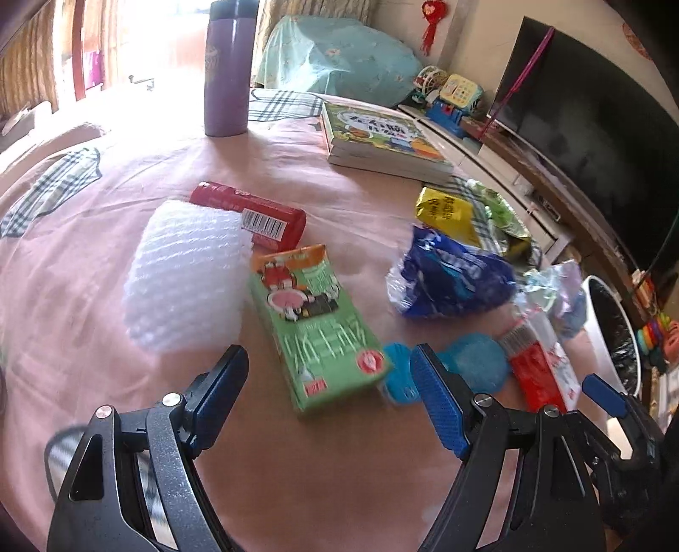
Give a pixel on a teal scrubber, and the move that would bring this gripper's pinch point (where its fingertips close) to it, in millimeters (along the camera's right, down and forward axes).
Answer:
(475, 361), offset (94, 17, 10)

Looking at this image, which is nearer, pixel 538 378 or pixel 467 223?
pixel 538 378

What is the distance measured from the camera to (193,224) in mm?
113

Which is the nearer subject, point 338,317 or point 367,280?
point 338,317

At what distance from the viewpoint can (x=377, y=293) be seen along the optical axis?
0.177 m

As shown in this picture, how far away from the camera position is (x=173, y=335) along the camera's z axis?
0.338 ft

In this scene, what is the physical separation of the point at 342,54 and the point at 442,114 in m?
0.690

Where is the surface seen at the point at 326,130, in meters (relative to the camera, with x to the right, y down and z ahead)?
(0.000, -0.189, 0.297)

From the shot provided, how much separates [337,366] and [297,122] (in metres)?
0.360

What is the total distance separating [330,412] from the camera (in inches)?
4.87

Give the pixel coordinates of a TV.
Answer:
[594,140]

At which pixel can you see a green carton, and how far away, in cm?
(316,322), 12.4 cm

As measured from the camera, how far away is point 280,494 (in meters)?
0.093

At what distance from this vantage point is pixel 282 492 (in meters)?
0.093

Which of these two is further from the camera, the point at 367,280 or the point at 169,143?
the point at 169,143

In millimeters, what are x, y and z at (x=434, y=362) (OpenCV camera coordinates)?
(44, 33, 96)

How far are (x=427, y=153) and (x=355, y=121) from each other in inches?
4.25

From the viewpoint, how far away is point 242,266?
11.6 cm

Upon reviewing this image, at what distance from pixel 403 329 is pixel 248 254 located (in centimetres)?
10.7

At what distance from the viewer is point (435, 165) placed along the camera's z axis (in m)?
0.280

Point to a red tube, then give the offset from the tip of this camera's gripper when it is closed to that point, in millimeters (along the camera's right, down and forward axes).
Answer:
(254, 214), offset (-48, -78, 38)

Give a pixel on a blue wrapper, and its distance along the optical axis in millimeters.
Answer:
(449,276), 135 millimeters
